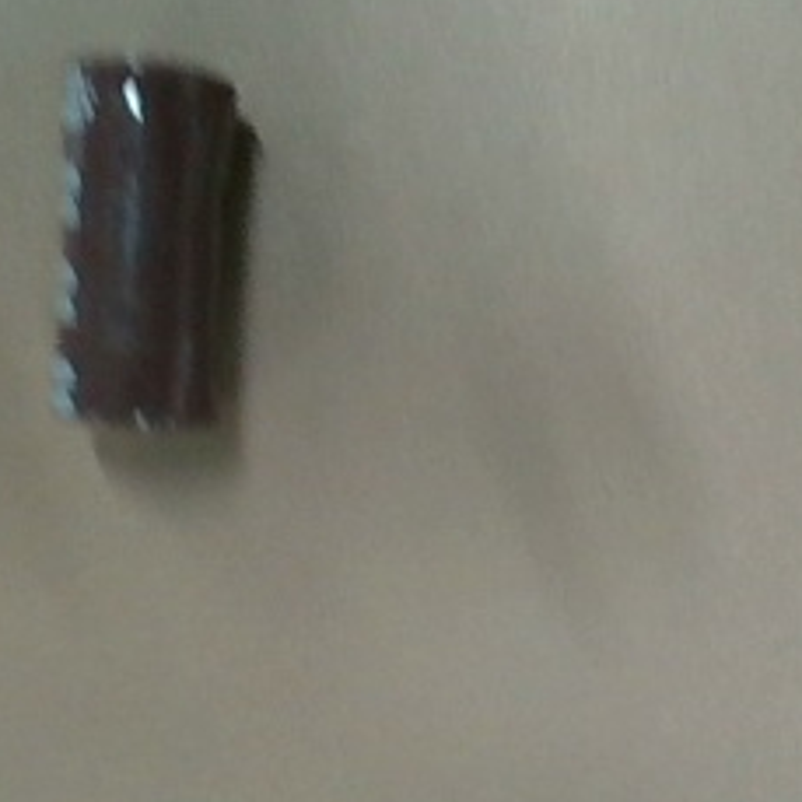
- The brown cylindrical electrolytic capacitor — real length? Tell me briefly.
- The span of the brown cylindrical electrolytic capacitor along its longest direction is 61 millimeters.
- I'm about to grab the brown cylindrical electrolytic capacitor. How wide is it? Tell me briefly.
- Width-wise, the brown cylindrical electrolytic capacitor comes in at 27 millimeters.
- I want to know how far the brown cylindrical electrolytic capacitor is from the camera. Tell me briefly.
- The camera sees the brown cylindrical electrolytic capacitor at a depth of 228 millimeters.
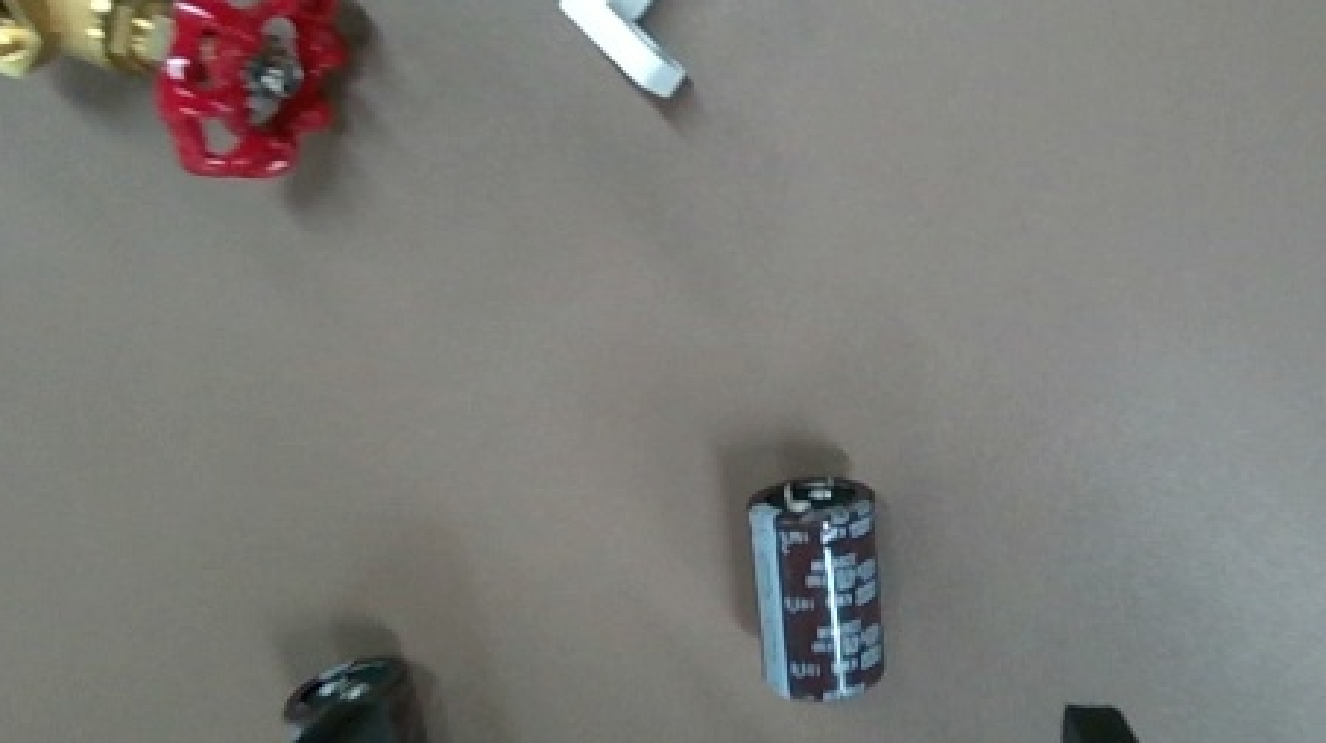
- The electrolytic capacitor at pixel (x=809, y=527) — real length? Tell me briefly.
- The span of the electrolytic capacitor at pixel (x=809, y=527) along its longest direction is 51 millimeters.
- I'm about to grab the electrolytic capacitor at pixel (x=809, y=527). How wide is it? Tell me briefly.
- Width-wise, the electrolytic capacitor at pixel (x=809, y=527) comes in at 29 millimeters.
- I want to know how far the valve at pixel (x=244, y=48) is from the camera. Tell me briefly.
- The camera sees the valve at pixel (x=244, y=48) at a depth of 227 millimeters.
